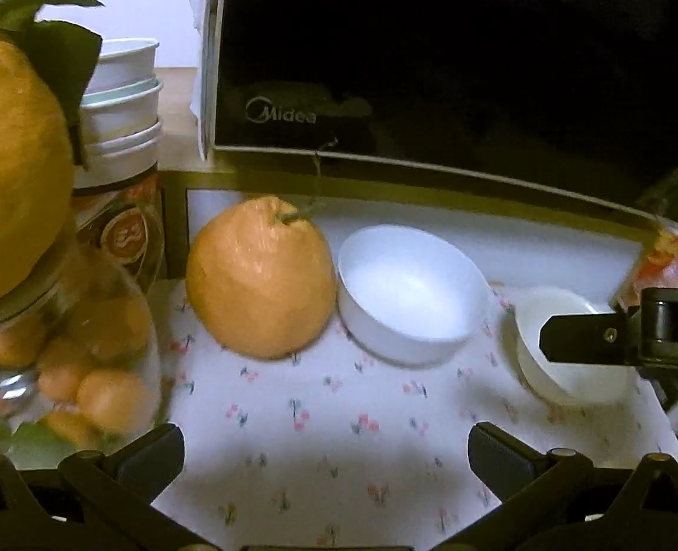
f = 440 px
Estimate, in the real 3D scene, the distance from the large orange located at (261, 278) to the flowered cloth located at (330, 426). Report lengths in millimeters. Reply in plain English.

The distance of the large orange located at (261, 278) from the flowered cloth located at (330, 426) is about 96 mm.

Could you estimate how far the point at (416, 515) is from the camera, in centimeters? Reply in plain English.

The point at (416, 515) appears at a camera distance of 21.7 cm.

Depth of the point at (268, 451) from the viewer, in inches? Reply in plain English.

From the lens, the point at (268, 451) is about 9.1 in away.

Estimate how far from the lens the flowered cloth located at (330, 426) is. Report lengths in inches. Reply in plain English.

In this image, the depth of the flowered cloth located at (330, 426) is roughly 9.9 in.

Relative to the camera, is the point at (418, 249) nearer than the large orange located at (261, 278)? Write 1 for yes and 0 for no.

0

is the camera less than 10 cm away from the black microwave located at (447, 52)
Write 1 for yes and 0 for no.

0

